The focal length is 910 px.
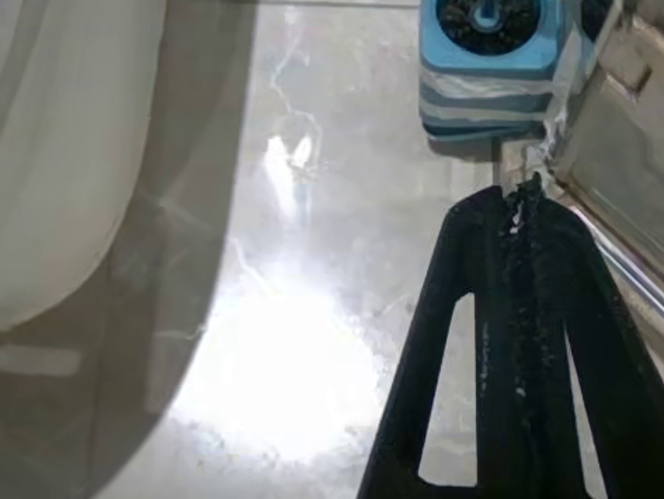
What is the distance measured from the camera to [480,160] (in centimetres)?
83.2

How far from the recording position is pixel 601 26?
0.550m

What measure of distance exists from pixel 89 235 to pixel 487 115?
13.86 inches

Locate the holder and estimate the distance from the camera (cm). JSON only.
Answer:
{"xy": [496, 69], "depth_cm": 68.4}

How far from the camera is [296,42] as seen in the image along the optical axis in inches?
34.20

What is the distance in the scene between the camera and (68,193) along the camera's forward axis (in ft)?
2.483

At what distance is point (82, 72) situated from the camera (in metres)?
0.750

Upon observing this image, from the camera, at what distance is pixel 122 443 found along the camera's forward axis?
796 millimetres

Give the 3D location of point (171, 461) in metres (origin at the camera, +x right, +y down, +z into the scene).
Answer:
(-0.134, 0.181, 0.790)

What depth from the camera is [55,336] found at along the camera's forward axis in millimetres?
823

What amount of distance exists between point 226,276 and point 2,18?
15.59 inches

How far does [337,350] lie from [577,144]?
0.277 metres

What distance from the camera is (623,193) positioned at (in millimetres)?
687

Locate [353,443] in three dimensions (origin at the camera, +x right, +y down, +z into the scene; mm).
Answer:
(20, 166, 776)

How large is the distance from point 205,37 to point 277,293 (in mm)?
256
